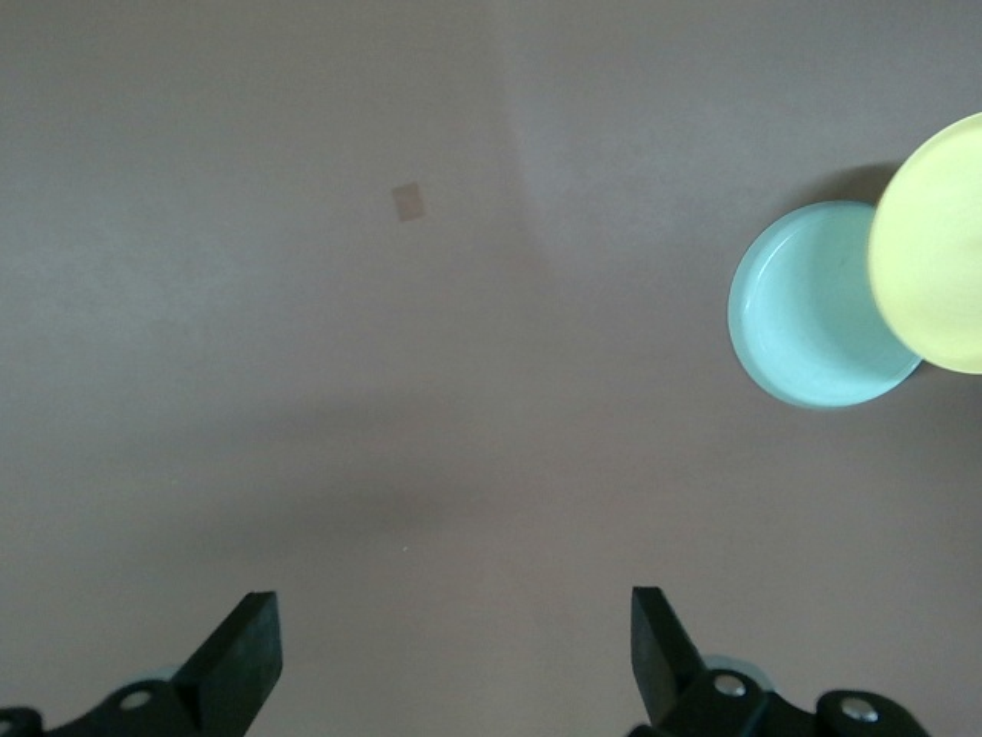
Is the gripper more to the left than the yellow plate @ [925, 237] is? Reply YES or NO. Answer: YES
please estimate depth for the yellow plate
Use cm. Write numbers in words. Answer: forty centimetres
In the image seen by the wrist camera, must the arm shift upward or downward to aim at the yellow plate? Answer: up
